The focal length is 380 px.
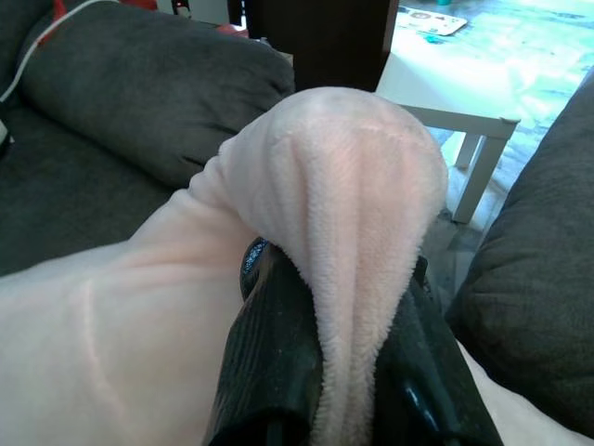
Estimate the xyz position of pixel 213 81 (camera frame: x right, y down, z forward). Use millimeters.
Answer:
(-119, -188, 513)

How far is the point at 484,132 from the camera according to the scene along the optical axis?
886 mm

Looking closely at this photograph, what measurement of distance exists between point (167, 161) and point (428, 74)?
781 millimetres

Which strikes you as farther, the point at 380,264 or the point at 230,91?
the point at 230,91

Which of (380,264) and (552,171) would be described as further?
(552,171)

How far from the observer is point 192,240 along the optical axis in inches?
4.97

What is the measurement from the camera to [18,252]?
18.33 inches

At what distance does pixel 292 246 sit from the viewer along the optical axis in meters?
0.065

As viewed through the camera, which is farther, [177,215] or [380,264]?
[177,215]

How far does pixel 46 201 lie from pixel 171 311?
518mm

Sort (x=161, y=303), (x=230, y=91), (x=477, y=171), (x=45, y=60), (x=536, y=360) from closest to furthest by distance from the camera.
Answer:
(x=161, y=303) < (x=536, y=360) < (x=230, y=91) < (x=45, y=60) < (x=477, y=171)

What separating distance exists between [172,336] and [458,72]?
3.607ft

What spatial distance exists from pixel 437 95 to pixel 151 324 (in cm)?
95.7

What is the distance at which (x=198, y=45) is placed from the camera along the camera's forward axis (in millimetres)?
555

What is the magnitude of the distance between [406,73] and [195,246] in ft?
3.334

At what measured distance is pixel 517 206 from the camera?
358 millimetres

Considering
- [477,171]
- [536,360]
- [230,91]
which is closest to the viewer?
[536,360]

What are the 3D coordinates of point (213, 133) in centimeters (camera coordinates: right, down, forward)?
(-11.5, -11.5, 50.3)

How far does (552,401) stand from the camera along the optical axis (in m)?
0.280

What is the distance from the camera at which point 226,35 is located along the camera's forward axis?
0.584 meters

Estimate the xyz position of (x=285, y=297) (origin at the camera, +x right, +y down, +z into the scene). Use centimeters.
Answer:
(-0.2, 1.3, 6.1)

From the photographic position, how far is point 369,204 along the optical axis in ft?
0.200

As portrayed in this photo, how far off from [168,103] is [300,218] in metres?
0.497
